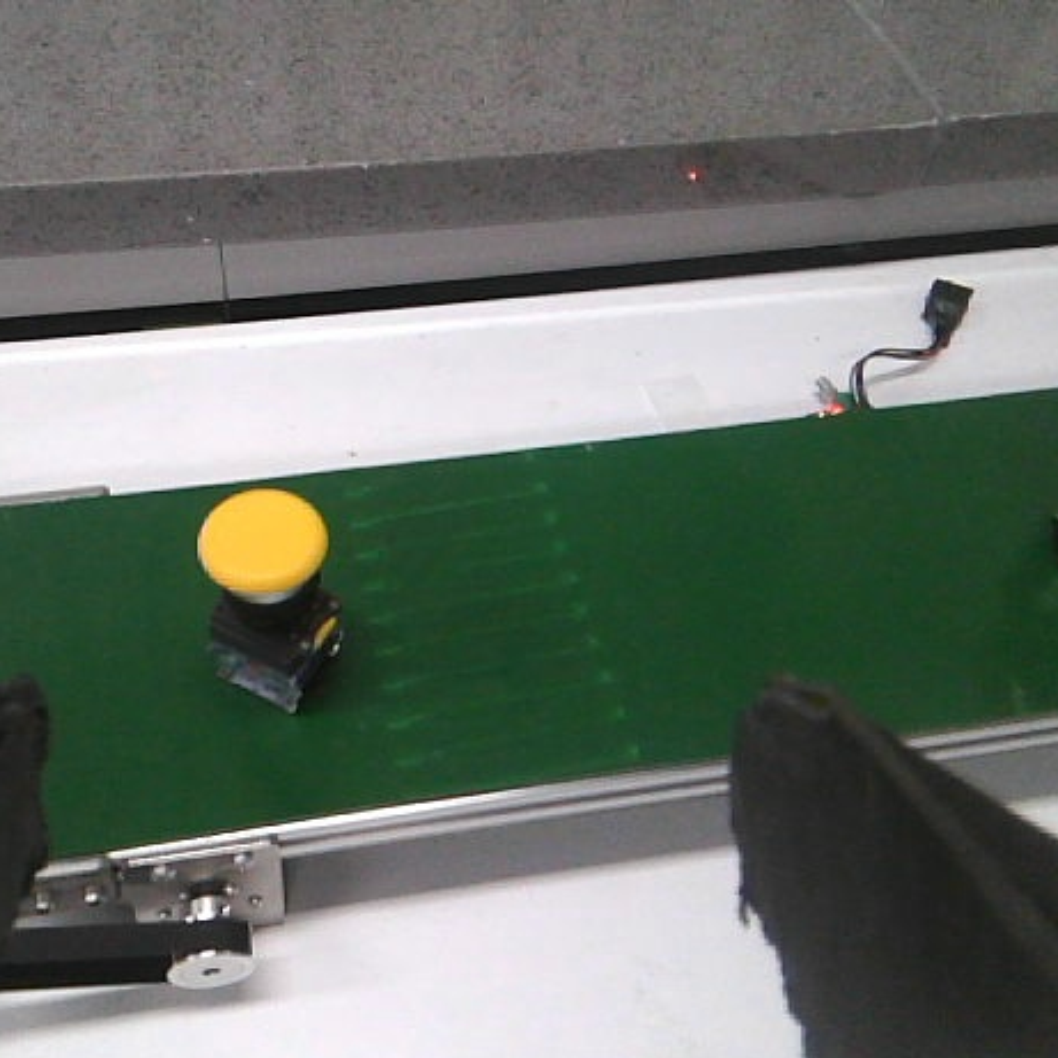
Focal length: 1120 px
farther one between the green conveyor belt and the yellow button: The green conveyor belt.
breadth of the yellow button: 3.8 centimetres.
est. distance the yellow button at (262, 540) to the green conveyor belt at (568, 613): 12.8 centimetres.
